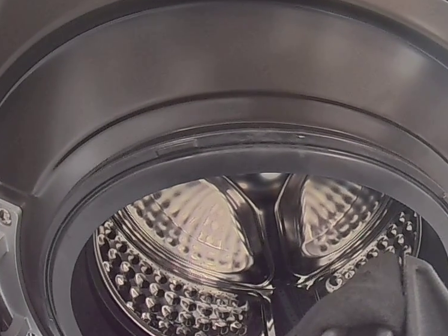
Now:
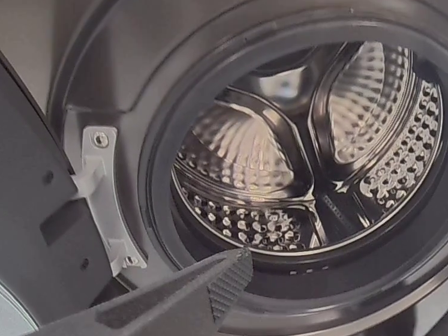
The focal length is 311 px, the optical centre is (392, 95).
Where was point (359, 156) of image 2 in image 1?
[329, 252]
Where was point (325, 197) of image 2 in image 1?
[283, 292]
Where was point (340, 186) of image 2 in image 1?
[302, 281]
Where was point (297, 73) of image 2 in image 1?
hidden
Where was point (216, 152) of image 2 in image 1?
[172, 219]
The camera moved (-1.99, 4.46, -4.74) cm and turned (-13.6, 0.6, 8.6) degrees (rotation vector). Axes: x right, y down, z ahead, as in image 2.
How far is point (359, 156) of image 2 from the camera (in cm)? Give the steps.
Same point in image 1: (329, 252)
Lens distortion: too large to triangulate
Depth by eye ≈ 62.7 cm
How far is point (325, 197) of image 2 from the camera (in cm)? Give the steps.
Same point in image 1: (283, 292)
Lens distortion: too large to triangulate
Depth by eye ≈ 58.4 cm
